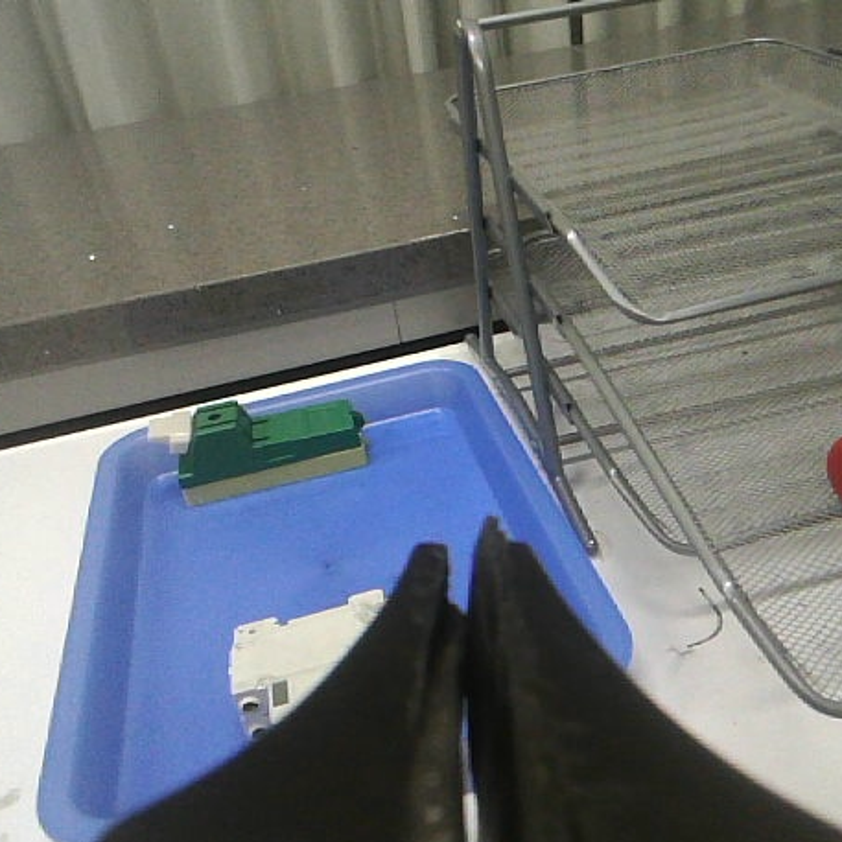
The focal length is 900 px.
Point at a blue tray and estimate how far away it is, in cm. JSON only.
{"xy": [175, 572], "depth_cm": 52.6}
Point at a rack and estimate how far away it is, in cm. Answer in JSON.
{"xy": [761, 234], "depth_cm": 46.2}
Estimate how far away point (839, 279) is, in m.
0.41
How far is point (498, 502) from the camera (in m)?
0.54
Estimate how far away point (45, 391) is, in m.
0.67
